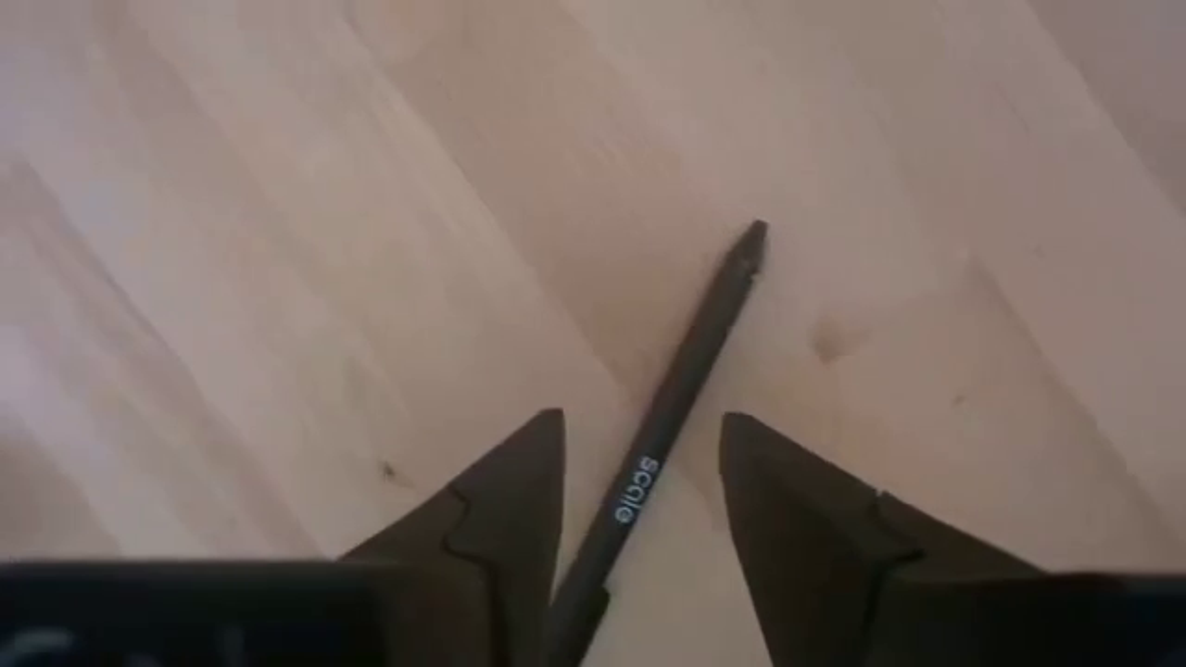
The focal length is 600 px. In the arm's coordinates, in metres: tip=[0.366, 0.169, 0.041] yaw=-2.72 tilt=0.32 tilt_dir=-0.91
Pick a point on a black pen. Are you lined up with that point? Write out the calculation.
Black pen: at (669, 412)
Going straight down, the gripper lands at: (647, 392)
Error right in the picture ≈ 0.006 m
Error up in the picture ≈ -0.005 m
Picture right, in the arm's axes = (cos(yaw), sin(yaw)) = (cos(-2.72), sin(-2.72)) = (-0.912, -0.409)
Picture up, in the arm's axes = (-sin(yaw), cos(yaw)) = (0.409, -0.912)
Move = error right × picture right + error up × picture up = 0.006 × (-0.912, -0.409) + (-0.005) × (0.409, -0.912) = (-0.008, 0.002) m
Goal = tip + move = (0.366, 0.169) + (-0.008, 0.002) = (0.358, 0.171) m
Distance to move = √((-0.008)² + 0.002²) = 0.008 m
Lined up (within 0.02 m)? 0.008 < 0.02, so yes
